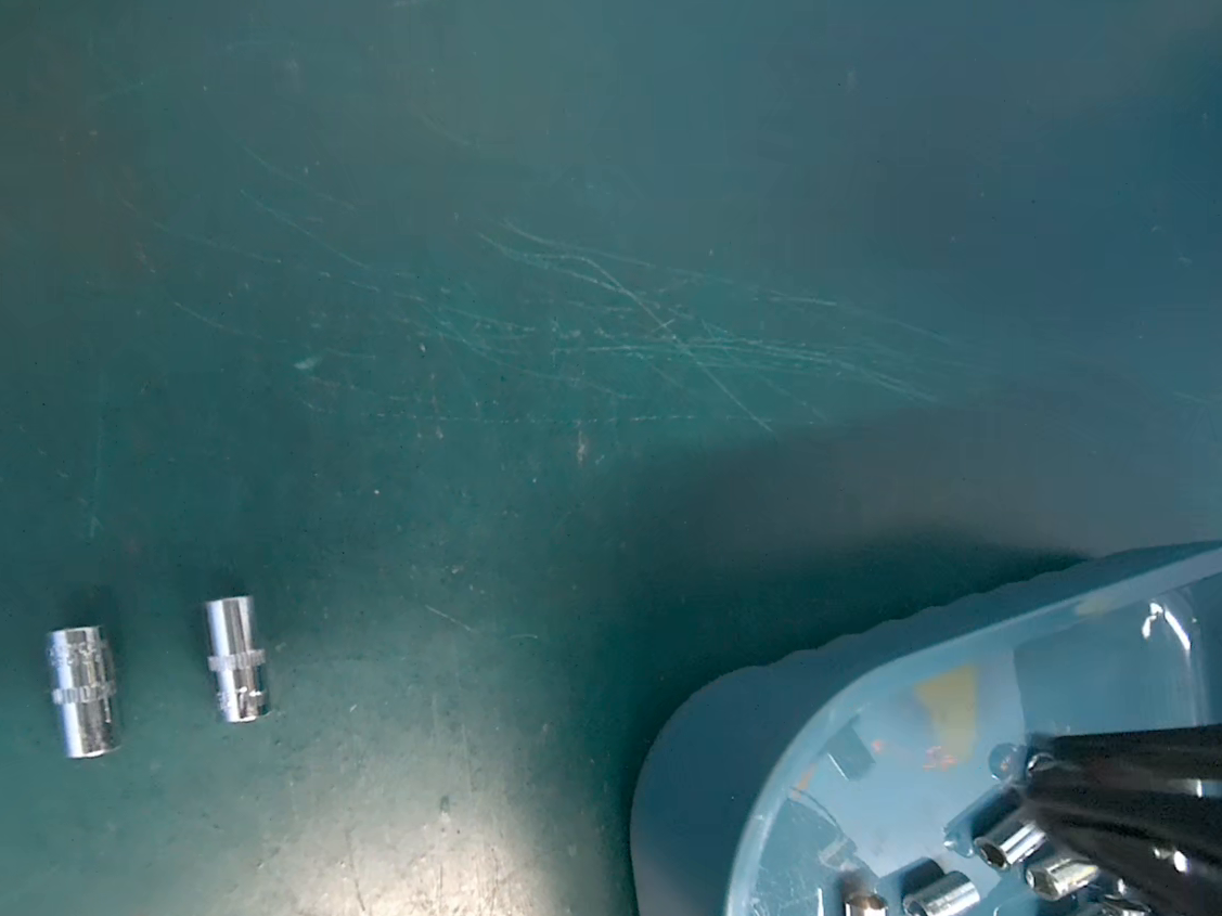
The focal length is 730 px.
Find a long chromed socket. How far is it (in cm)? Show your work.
Pixel: (77, 653)
Endpoints: (77, 628), (91, 756)
Size in the image = √((91 - 77)² + (756 - 628)²) = 129 px
Real size ≈ 2.5 cm
Distance = focal length · real size / size in the image = 730 · 2.5 / 129 = 14.1 cm
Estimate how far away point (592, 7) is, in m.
0.180
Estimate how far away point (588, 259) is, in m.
0.183
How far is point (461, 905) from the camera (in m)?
0.183
